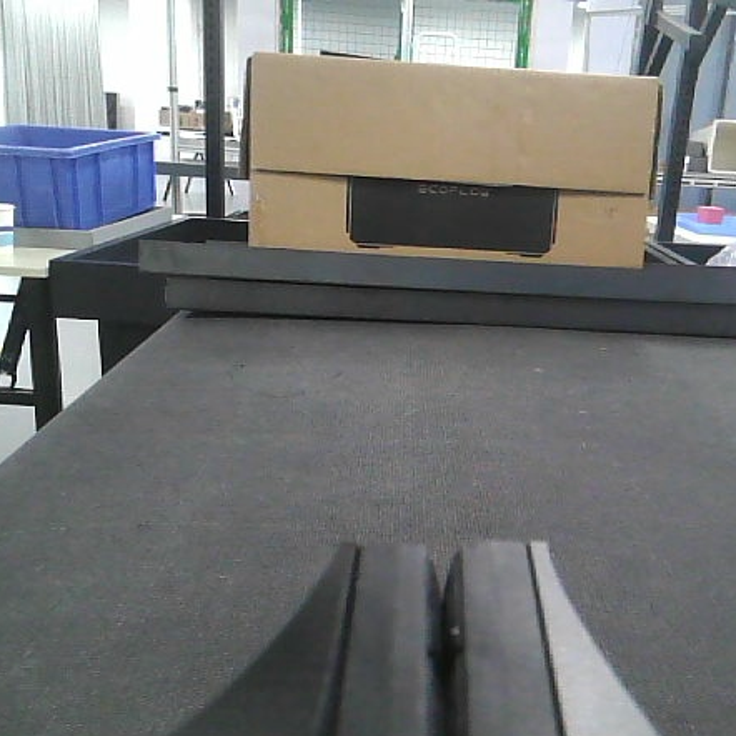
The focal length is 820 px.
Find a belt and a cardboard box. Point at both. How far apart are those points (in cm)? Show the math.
Belt: pixel (580, 433), depth ≈ 63.9 cm
Cardboard box: pixel (450, 159), depth ≈ 91.8 cm
Gap across the image ≈ 29.8 cm
Depth gap = 91.8 − 63.9 = 27.9 cm
Straight-line distance = √(gap across the image² + depth gap²) = √(29.8² + 27.9²) = 40.8 cm
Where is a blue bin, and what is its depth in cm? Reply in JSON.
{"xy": [35, 175], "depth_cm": 143.5}
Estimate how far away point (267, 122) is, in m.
0.904
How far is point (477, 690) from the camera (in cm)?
8.3
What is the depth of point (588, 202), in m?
0.937
